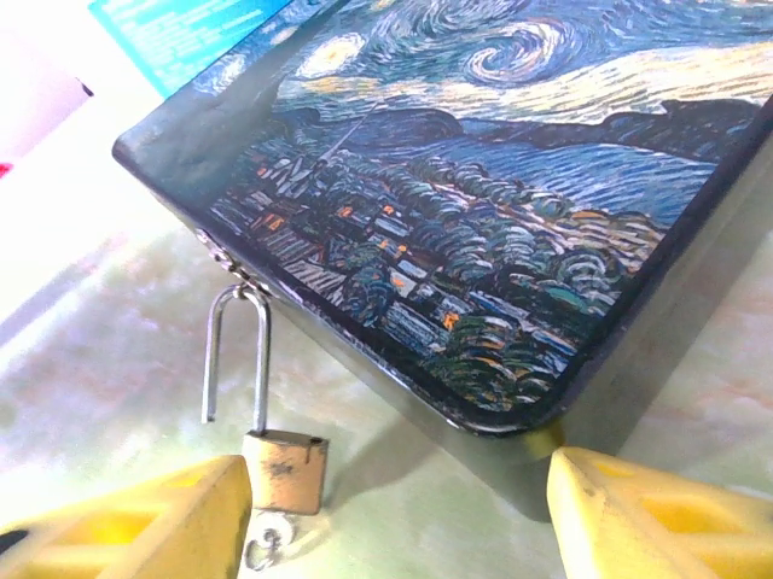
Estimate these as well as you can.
### Is the painted tin box located at <481, 193> placed to the right of the hand?
(a) No
(b) Yes
(b)

### Horizontally, relative to the brass padlock located at <285, 461>, is the painted tin box located at <481, 193> left or right in the picture?
(a) right
(b) left
(a)

### For the gripper to move toward the painted tin box located at <481, 193>, is the correct image-space direction up or down?
(a) up
(b) down
(a)

